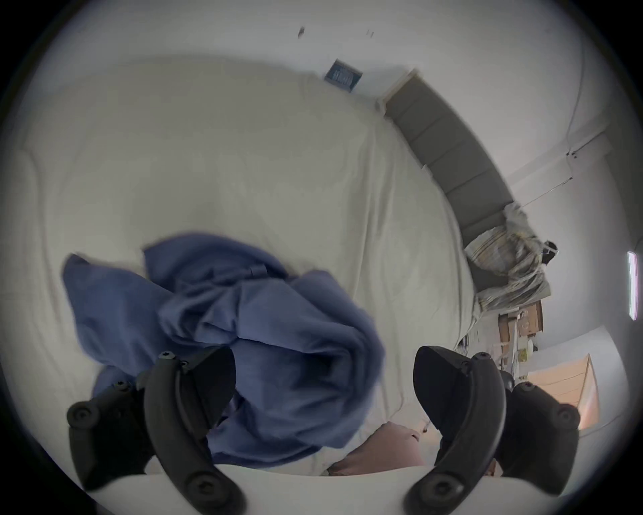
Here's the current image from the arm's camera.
Between the spot at pixel (328,191) and the spot at pixel (208,232), the object deeper in the scene is the spot at pixel (328,191).
The picture puts the spot at pixel (367,421) at a depth of 0.247 meters.
Along the camera's viewing axis, the spot at pixel (223,317) is 0.164 meters out.
